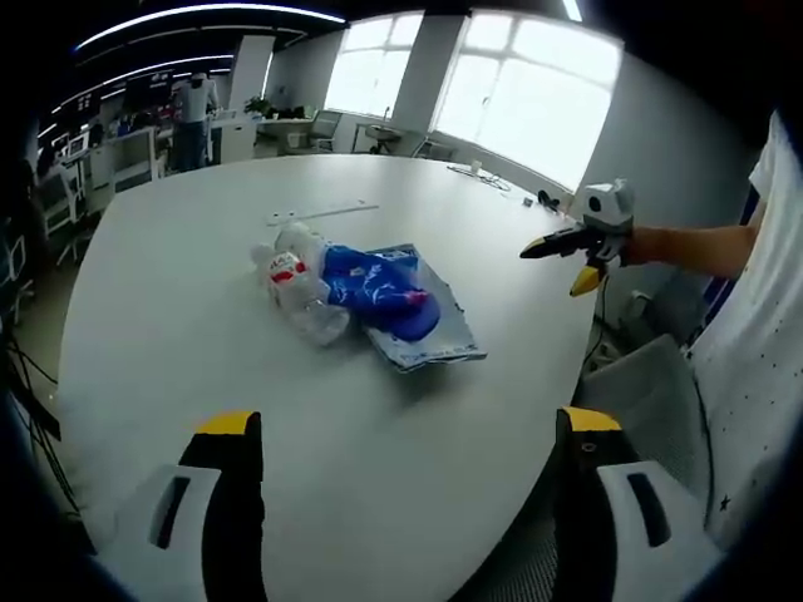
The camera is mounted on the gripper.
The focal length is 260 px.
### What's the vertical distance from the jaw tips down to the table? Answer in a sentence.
The tips are 11.8 centimetres up.

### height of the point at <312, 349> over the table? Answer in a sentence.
Its height is 0.0 centimetres.

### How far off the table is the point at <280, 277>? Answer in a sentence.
Its height is 5.0 centimetres.

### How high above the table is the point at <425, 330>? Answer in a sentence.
Its height is 2.8 centimetres.

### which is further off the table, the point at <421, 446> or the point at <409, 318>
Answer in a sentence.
It's the point at <409, 318>.

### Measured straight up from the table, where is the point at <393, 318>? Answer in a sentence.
Its height is 3.1 centimetres.

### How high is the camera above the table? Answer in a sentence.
The camera is at 23.2 centimetres.

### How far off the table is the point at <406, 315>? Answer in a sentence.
Its height is 3.3 centimetres.

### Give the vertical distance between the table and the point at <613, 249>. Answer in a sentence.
Its height is 18.3 centimetres.

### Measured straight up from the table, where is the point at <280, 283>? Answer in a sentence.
It's 4.6 centimetres up.

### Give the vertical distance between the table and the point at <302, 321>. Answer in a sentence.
It's 1.6 centimetres up.

